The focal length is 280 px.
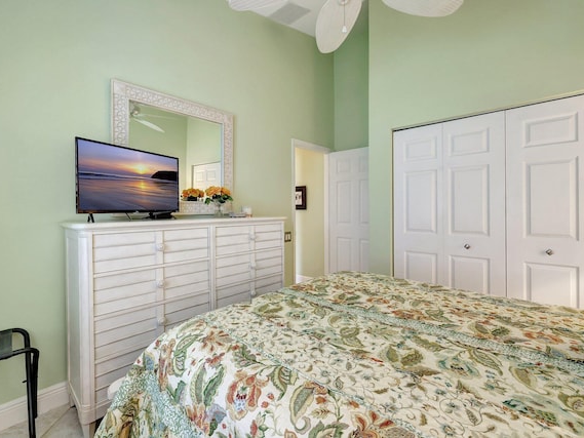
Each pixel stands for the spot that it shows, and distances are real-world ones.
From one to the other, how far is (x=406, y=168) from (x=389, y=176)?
18 centimetres

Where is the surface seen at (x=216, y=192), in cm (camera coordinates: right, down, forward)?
(-69, -24, 254)

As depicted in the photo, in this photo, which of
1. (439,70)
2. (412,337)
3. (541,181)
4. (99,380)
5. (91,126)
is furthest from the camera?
(439,70)

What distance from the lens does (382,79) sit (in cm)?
302

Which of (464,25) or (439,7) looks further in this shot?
(464,25)

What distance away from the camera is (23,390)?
5.54 ft

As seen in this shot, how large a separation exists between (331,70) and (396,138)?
176 cm

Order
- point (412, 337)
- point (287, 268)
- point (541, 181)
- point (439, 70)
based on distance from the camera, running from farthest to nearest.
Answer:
point (287, 268), point (439, 70), point (541, 181), point (412, 337)

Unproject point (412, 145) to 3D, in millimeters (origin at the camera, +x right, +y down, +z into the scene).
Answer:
(1199, -743, 2888)

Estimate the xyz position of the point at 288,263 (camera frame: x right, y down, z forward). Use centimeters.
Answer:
(-4, 55, 354)

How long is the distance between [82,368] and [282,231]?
180cm

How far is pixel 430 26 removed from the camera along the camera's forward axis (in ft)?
8.91

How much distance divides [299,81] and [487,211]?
2.57 meters

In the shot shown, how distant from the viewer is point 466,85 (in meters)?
2.55

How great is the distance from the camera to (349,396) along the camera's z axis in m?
0.75

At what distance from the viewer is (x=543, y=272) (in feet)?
7.49

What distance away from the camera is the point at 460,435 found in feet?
2.04

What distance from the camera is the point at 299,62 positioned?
142 inches

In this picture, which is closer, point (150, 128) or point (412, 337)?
point (412, 337)

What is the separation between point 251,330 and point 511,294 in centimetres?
235

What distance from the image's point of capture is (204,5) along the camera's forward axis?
2610 millimetres

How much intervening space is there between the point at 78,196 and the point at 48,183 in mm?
342

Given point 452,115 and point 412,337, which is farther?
point 452,115
